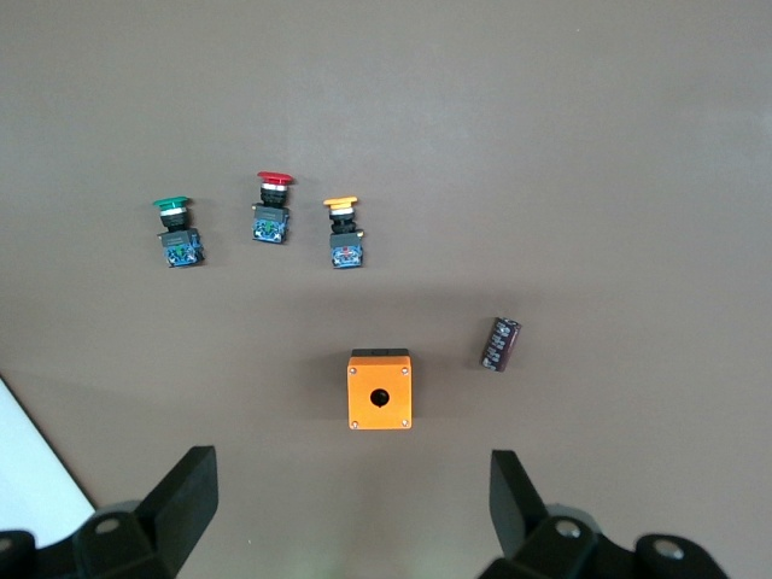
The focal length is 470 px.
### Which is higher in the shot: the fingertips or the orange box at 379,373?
The orange box at 379,373.

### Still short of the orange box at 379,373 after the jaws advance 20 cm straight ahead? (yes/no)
Yes.

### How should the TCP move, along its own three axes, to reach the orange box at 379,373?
Right 0.3 cm / down 7.4 cm / forward 35.7 cm.

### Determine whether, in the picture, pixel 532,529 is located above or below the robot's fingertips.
Below.

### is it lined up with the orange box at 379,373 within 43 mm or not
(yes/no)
No.

